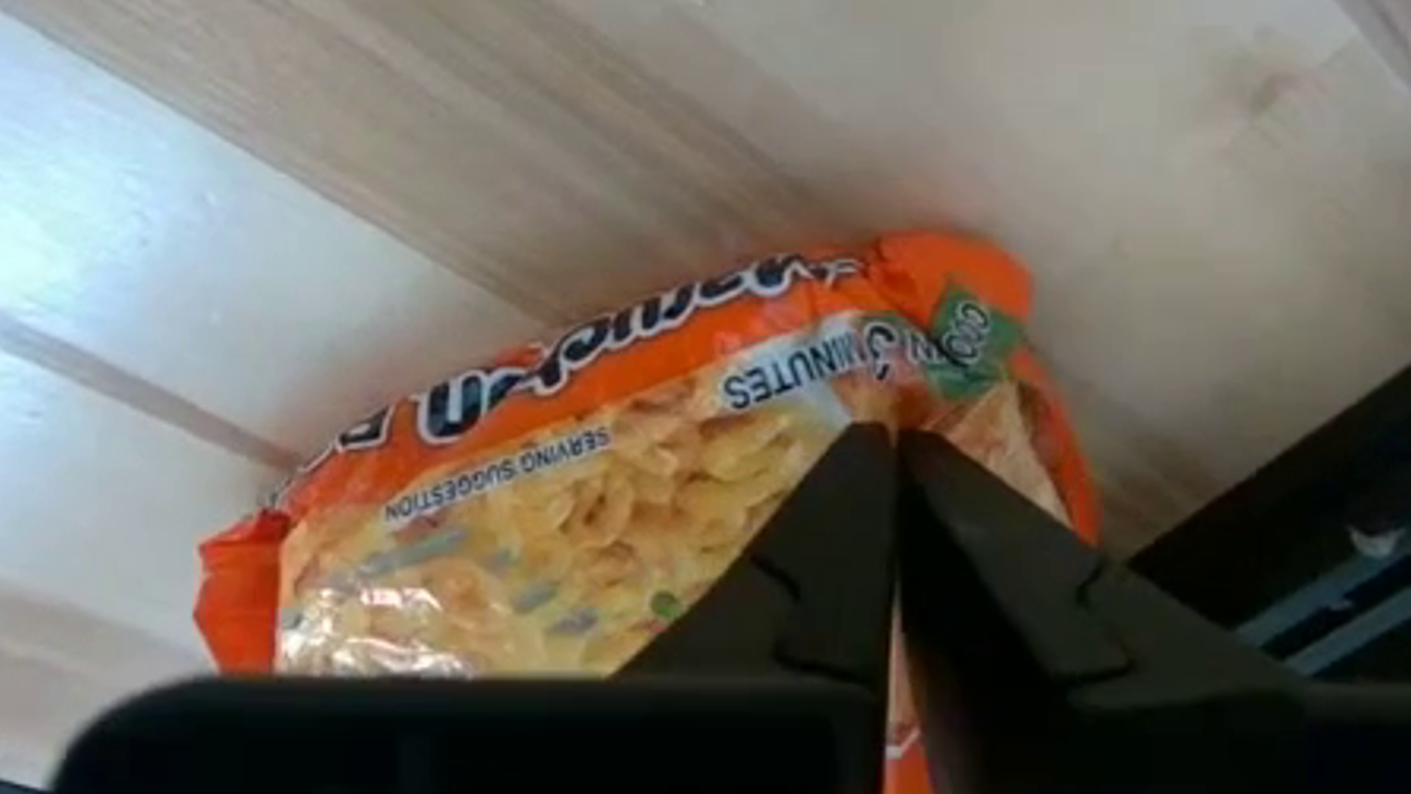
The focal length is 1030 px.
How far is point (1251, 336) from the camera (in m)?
0.136
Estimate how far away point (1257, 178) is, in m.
0.121
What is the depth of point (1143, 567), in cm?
15.8
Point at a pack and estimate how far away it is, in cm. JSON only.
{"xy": [643, 514], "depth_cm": 10.6}
